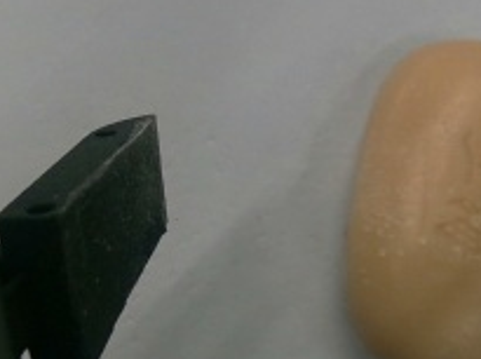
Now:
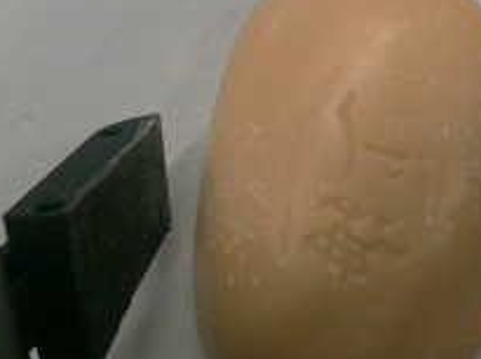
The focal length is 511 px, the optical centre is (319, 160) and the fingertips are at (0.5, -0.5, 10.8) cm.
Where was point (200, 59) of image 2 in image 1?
[343, 103]
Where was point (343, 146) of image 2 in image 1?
[464, 164]
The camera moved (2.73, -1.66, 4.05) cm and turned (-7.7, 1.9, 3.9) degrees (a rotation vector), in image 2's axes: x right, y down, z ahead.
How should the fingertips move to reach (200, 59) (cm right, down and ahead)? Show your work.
Match in image 1: (343, 103)
Lens distortion: small
Corrected for the turn = (343, 103) rotated by (7.7, -1.9, -3.9) degrees = (320, 31)
Shift in x = 320 - 200 = 120 px
Pixels from centre = 320 - 319 = 1 px
Depth = (focal length * move right - pixels from centre * move ahead) / shift = (511 * 2.73 - 1 * 4.05) / 120 = (1395.03 - 4.05) / 120 = 1390.98 / 120 = 11.6 cm
Right of the camera = (x - centre x) * depth / focal length = (200 - 319) * 11.6 / 511 = -2.7 cm
Down from the camera = (y - centre y) * depth / focal length = (59 - 160) * 11.6 / 511 = -2.3 cm
From the fingertips = (right, down, depth) - fingertips = (-2.7, -2.3, 11.6) - (0.5, -0.5, 10.8) = (-3.2, -1.8, 0.8) cm
Would the fingertips close on that exact spot? maybe
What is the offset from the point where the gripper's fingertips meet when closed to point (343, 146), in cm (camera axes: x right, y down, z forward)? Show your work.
Match in image 1: (464, 164)
Lens distortion: small
Corrected for the turn = (464, 164) rotated by (7.7, -1.9, -3.9) degrees = (445, 86)
Shift in x = 445 - 343 = 102 px
Pixels from centre = 445 - 319 = 126 px
Depth = (focal length * move right - pixels from centre * move ahead) / shift = (511 * 2.73 - 126 * 4.05) / 102 = (1395.03 - 510.3) / 102 = 884.73 / 102 = 8.7 cm
Right of the camera = (x - centre x) * depth / focal length = (343 - 319) * 8.7 / 511 = 0.4 cm
Down from the camera = (y - centre y) * depth / focal length = (146 - 160) * 8.7 / 511 = -0.2 cm
From the fingertips = (right, down, depth) - fingertips = (0.4, -0.2, 8.7) - (0.5, -0.5, 10.8) = (-0.1, 0.3, -2.1) cm
Would the fingertips close on that exact spot? yes
